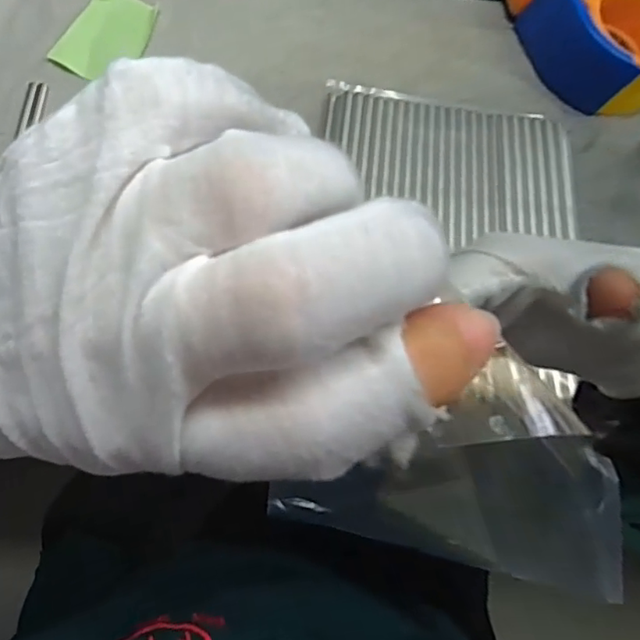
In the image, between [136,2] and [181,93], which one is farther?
[136,2]

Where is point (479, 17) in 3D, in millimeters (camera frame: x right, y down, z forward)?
(136, -270, 481)

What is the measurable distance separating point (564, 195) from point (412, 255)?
0.367 meters

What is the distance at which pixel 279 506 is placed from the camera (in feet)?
1.149

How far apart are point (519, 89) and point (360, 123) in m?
0.145

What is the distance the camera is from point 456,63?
46.3 cm

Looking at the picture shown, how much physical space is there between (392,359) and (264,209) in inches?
1.24

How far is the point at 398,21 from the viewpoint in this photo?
1.523 feet

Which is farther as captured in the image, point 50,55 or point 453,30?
point 453,30

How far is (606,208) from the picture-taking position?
0.436m

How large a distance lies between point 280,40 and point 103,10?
0.502 feet

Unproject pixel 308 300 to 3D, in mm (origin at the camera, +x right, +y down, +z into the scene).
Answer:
(-2, -3, 77)

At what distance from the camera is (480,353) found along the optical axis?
107 mm

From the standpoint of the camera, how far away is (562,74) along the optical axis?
1.499 feet

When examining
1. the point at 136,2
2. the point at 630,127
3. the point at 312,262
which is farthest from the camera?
the point at 630,127

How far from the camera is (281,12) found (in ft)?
1.445

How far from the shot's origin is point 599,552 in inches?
13.94

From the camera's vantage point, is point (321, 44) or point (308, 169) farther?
point (321, 44)

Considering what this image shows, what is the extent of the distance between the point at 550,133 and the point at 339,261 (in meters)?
0.406

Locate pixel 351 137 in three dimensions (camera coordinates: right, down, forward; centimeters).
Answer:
(2.1, -13.9, 40.3)

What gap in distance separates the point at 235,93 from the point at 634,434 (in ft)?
0.718

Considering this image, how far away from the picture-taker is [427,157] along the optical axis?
41.0 centimetres

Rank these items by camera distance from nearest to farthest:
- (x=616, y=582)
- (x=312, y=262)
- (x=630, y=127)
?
1. (x=312, y=262)
2. (x=616, y=582)
3. (x=630, y=127)
